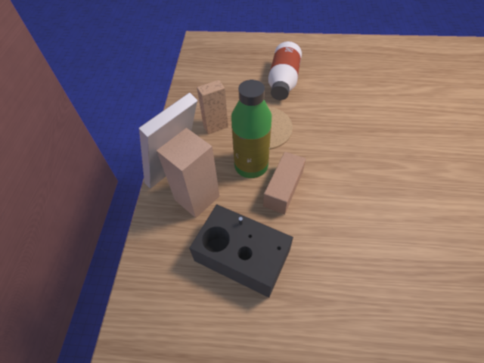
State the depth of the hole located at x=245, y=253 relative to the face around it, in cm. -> 3 centimetres
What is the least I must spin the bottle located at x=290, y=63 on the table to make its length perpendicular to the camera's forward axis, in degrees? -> 78°
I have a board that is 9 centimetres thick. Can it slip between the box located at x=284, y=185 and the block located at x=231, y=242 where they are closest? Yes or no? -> no
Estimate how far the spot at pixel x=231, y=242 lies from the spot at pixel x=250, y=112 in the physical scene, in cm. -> 15 centimetres
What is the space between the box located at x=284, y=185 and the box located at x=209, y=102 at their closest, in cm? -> 11 centimetres
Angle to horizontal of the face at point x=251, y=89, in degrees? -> 0°
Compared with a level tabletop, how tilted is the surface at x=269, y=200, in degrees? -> 89°
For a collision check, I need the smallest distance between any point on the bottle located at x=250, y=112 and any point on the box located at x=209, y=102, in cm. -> 6 centimetres
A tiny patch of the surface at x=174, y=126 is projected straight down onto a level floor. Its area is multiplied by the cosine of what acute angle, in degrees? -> 70°
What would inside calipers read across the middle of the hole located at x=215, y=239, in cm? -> 3 centimetres
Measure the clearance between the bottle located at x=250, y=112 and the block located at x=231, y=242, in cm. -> 8 centimetres
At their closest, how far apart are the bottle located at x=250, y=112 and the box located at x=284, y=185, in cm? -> 2 centimetres
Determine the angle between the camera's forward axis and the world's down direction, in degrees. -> 34°
